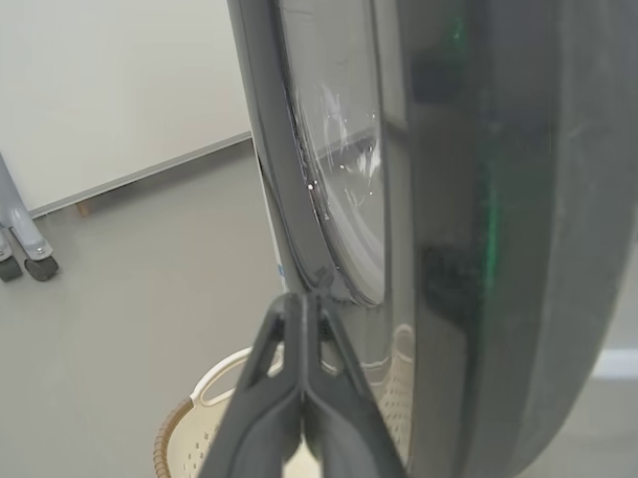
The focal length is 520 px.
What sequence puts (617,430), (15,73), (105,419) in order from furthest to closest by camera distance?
(15,73) > (105,419) > (617,430)

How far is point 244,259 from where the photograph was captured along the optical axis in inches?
41.63

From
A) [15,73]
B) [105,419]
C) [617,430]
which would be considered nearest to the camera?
[617,430]

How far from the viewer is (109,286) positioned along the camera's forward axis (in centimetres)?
105.7

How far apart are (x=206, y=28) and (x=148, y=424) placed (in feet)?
2.746

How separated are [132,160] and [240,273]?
0.453 m

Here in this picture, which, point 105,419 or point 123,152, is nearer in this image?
point 105,419

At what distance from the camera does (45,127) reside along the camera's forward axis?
3.661 feet

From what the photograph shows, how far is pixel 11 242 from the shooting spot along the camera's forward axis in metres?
1.196

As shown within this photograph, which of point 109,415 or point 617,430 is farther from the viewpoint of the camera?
point 109,415

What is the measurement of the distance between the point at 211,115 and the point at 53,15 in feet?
1.220

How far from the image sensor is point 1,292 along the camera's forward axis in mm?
1112

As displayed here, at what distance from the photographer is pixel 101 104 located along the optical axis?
3.724 feet

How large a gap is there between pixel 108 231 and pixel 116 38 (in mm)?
460

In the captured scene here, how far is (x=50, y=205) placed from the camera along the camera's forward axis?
3.980ft

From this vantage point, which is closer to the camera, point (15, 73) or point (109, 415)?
point (109, 415)

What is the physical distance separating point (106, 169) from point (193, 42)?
35.9 centimetres

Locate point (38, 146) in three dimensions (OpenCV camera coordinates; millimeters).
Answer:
(-631, -208, 1136)

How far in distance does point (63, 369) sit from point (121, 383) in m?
0.136

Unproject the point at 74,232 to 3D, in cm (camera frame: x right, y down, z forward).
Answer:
(-64.9, -1.8, 132.7)

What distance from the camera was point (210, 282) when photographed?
1007 millimetres

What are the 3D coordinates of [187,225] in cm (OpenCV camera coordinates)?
(-32.1, -3.3, 122.9)

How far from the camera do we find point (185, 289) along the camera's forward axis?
1.000 meters
